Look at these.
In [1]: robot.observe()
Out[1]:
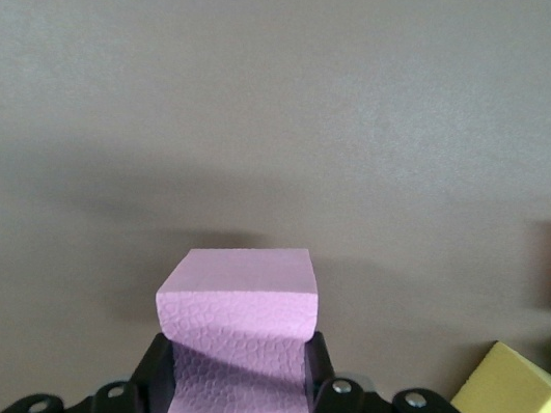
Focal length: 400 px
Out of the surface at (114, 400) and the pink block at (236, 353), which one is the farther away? the pink block at (236, 353)
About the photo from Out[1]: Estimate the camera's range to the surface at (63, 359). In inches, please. 11.1 in
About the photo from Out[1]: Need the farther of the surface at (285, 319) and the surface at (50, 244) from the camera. the surface at (50, 244)
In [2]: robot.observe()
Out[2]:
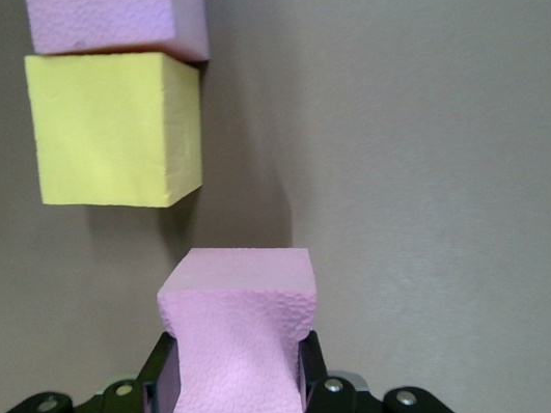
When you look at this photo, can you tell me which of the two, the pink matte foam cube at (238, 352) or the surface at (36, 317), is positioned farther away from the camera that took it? the surface at (36, 317)
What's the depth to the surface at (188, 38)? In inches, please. 6.9 in
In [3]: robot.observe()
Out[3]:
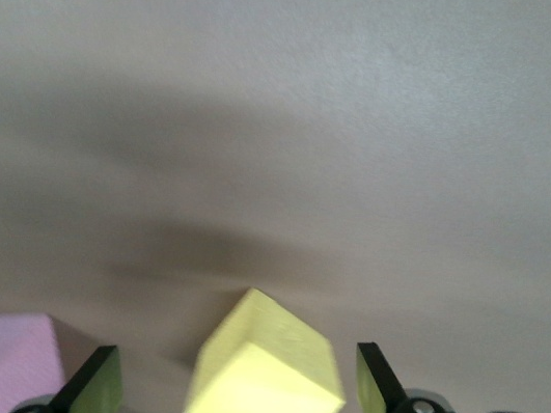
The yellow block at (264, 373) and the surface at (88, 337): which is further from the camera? the surface at (88, 337)
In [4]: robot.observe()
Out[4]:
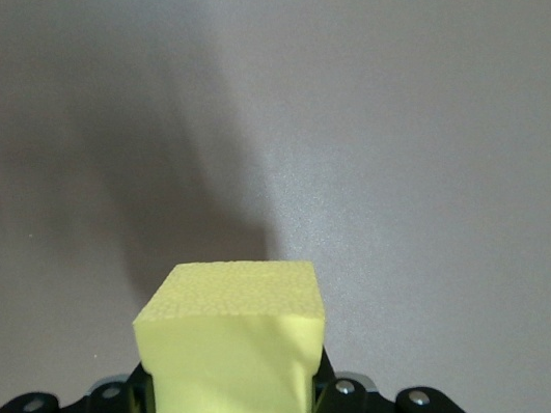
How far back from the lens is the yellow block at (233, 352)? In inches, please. 4.6 in
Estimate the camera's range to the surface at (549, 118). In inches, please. 9.3 in
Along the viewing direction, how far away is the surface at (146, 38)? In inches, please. 8.2 in
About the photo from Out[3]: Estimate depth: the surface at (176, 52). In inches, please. 8.5 in
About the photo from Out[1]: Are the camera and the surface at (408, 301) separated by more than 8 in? yes
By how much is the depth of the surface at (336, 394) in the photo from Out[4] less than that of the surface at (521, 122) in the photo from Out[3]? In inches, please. 4.6 in
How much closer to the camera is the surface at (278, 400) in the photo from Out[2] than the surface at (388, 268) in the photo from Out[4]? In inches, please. 3.6 in
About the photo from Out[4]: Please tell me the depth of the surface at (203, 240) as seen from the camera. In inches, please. 8.8 in
